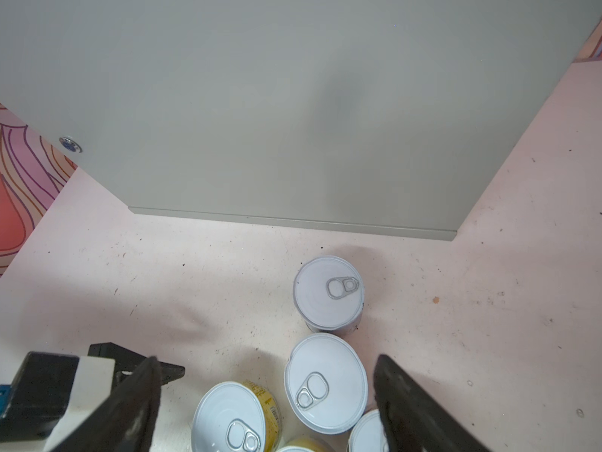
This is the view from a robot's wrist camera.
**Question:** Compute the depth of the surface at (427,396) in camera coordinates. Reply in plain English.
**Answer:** The camera depth at the surface at (427,396) is 0.077 meters.

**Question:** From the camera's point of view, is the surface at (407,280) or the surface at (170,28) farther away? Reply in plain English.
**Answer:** Between the surface at (407,280) and the surface at (170,28), the one that lies farther from the camera is the surface at (407,280).

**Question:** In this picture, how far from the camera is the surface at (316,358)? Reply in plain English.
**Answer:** Relative to the camera, the surface at (316,358) sits at a depth of 0.249 meters.

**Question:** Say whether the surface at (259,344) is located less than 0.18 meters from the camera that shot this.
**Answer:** No.

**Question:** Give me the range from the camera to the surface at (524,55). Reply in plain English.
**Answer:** The depth of the surface at (524,55) is 0.165 meters.

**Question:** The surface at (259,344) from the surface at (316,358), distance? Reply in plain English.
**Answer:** Measured in 3D, the distance from the surface at (259,344) to the surface at (316,358) is 0.099 meters.

